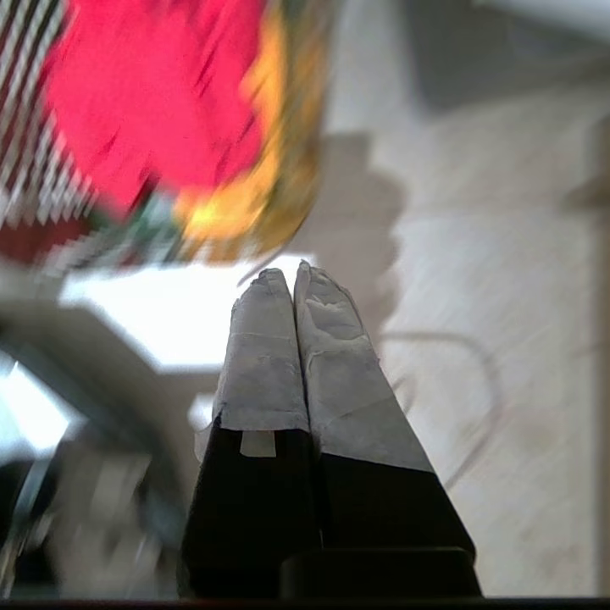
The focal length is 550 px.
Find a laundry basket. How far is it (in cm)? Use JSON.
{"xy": [24, 197], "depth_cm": 48.7}
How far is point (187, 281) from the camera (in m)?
0.695
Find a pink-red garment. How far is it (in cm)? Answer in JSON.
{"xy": [147, 62], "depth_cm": 46.2}
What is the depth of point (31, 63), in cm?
50.2
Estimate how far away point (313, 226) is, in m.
0.691
